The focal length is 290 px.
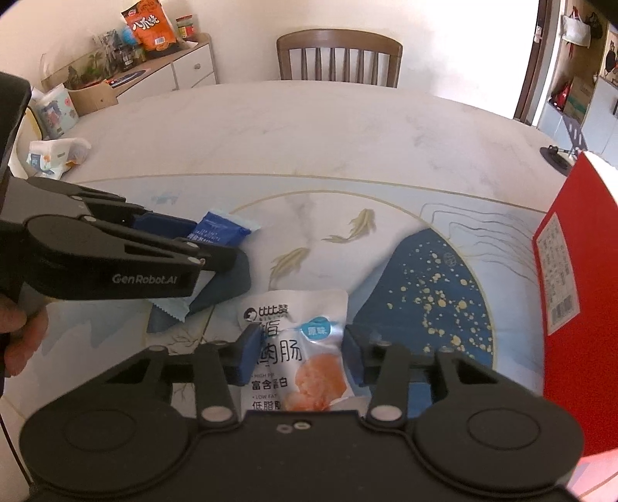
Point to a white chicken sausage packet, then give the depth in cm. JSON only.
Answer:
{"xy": [297, 332], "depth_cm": 13.1}

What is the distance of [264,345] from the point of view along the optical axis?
12.9 centimetres

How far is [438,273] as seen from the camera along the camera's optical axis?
0.187 meters

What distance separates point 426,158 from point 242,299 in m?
0.233

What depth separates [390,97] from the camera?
0.368 metres

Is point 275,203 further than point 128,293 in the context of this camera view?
Yes

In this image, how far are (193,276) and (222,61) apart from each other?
1101 millimetres

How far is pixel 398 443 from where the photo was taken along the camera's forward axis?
0.048 meters

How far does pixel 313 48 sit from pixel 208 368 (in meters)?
1.040

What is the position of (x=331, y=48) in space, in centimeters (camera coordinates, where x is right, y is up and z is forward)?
(8.7, 73.5, 77.3)

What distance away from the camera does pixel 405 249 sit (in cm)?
20.0

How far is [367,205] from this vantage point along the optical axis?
0.228m

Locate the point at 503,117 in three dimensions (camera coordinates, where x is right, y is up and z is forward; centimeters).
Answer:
(34.2, 25.5, 36.2)

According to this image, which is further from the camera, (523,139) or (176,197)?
(523,139)

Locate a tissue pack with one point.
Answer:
[54,153]

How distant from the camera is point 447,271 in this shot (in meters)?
0.187

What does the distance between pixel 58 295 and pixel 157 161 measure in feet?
0.877

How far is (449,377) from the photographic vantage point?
6.8 centimetres
